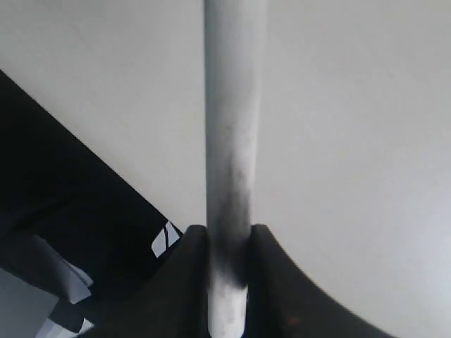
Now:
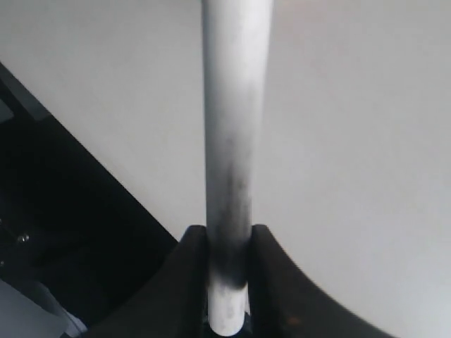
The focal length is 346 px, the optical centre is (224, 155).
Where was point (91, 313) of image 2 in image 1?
[92, 261]
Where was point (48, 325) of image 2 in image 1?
[30, 302]
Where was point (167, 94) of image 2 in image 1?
[132, 26]
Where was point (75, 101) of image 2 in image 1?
[10, 38]
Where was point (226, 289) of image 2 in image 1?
moved
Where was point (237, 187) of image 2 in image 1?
moved
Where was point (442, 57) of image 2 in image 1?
out of view
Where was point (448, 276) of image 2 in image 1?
out of view
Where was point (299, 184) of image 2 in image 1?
[323, 158]
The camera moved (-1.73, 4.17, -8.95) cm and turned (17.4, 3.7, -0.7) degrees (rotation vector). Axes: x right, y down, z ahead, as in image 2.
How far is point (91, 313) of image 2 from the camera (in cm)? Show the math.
Match in image 1: (92, 261)
Lens distortion: small
Without the rotation = (92, 261) rotated by (-17.4, -3.7, 0.7) degrees = (39, 396)
Parallax in y = 396 - 313 = 83 px
Pixels from centre = 396 - 155 = 241 px
Depth = (focal length * move down - pixels from centre * move ahead) / parallax = (346 * 4.17 - 241 * (-8.95)) / 83 = (1442.82 - (-2156.95)) / 83 = 3599.77 / 83 = 43.4 cm
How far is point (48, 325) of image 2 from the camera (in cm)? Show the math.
Match in image 1: (30, 302)
Lens distortion: small
Without the rotation = (30, 302) rotated by (-17.4, -3.7, 0.7) degrees = (-50, 458)
Parallax in y = 458 - 325 = 133 px
Pixels from centre = 458 - 155 = 303 px
Depth = (focal length * move down - pixels from centre * move ahead) / parallax = (346 * 4.17 - 303 * (-8.95)) / 133 = (1442.82 - (-2711.85)) / 133 = 4154.67 / 133 = 31.2 cm
